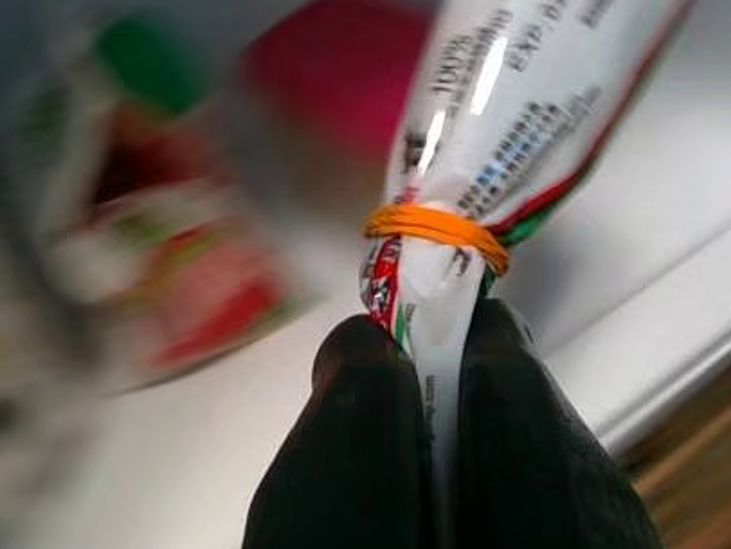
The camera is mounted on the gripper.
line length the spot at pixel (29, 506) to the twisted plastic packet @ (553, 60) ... 7in.
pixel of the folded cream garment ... Folded cream garment not visible.
